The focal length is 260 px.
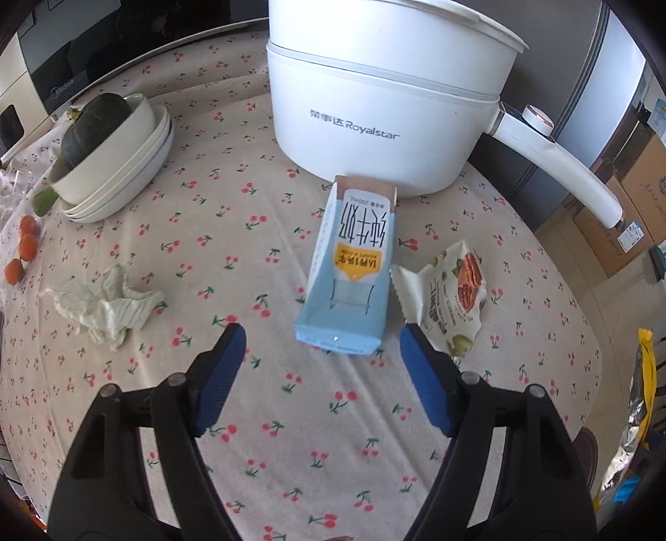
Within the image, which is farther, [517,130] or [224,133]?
[224,133]

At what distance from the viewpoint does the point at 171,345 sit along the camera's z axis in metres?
0.15

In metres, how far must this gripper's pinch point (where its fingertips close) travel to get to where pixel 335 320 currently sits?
0.009

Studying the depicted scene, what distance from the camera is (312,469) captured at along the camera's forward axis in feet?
0.38

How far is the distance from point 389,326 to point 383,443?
0.08 m

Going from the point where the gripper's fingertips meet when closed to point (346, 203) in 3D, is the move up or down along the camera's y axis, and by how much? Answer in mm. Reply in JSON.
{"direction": "up", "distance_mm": 75}

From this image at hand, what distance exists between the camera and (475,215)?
0.23m

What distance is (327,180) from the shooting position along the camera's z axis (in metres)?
0.23

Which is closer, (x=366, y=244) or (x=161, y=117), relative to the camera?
(x=366, y=244)

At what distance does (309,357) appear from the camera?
15.4 cm

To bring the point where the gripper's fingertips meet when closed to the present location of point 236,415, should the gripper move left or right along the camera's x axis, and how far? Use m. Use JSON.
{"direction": "left", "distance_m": 0.053}

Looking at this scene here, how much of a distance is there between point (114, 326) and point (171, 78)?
31.1 cm

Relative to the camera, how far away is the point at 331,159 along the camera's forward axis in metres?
0.19

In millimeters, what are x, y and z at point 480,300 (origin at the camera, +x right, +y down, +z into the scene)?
(124, 30, 171)

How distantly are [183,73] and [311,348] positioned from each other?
363 mm

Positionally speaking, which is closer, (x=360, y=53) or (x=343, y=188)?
(x=360, y=53)

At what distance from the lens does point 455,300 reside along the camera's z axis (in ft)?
0.56

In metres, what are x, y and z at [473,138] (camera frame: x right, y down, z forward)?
(0.132, -0.108, 0.176)

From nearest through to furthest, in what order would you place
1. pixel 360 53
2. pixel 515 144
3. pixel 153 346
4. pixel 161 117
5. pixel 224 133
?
pixel 360 53 < pixel 153 346 < pixel 515 144 < pixel 161 117 < pixel 224 133

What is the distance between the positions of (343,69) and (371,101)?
0.03m

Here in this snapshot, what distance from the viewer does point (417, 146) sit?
16.4cm

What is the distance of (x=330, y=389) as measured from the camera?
14.4cm

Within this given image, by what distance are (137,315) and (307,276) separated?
126 millimetres

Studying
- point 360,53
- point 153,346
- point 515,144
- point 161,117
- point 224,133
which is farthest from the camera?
point 224,133

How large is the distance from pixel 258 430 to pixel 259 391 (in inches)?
1.01

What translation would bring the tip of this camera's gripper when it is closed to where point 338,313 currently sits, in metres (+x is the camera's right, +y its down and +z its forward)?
(0.009, -0.008, 0.001)

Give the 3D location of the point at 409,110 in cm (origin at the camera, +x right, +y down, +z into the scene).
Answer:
(5.7, -9.9, 13.9)
